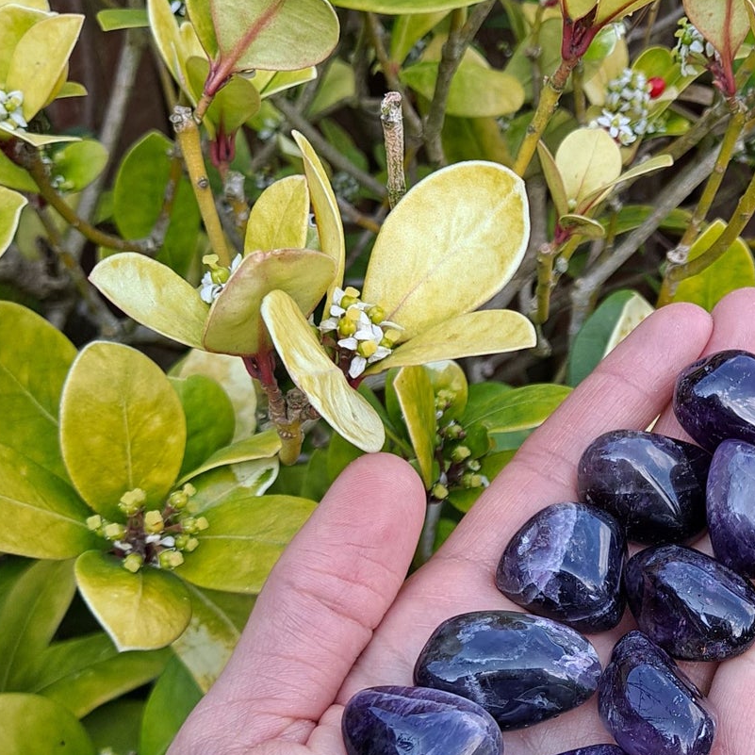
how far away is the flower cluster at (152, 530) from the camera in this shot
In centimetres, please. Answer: Approx. 30.3 cm.
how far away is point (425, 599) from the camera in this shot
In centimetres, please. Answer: Approx. 33.2 cm.
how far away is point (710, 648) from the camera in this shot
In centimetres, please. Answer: Approx. 32.7 cm.
